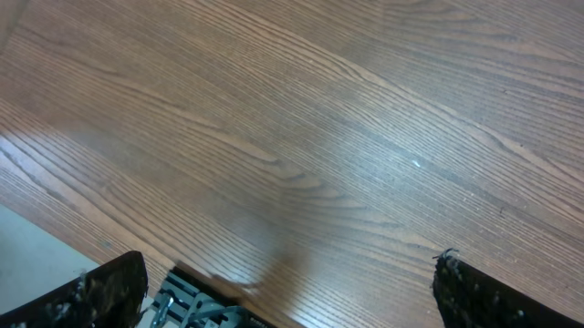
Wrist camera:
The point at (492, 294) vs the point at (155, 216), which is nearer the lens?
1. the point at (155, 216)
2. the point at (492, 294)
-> 2
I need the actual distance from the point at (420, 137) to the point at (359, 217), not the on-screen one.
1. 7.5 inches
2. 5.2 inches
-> 2
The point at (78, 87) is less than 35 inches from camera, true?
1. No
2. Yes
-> 2
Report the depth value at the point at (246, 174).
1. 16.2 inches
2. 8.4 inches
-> 1
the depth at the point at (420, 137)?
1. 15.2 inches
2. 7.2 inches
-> 1
